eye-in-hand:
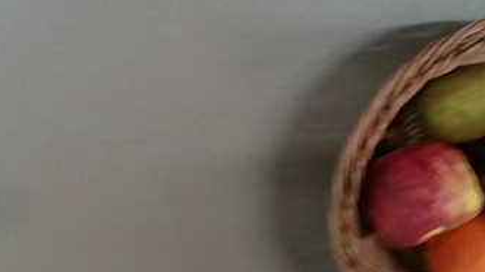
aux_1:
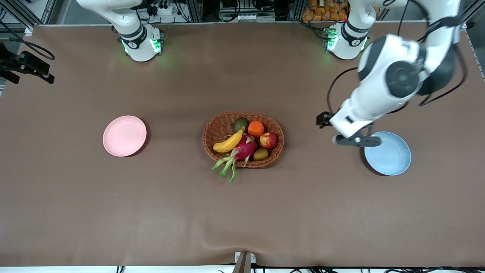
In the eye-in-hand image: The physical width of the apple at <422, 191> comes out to 7.1 centimetres.
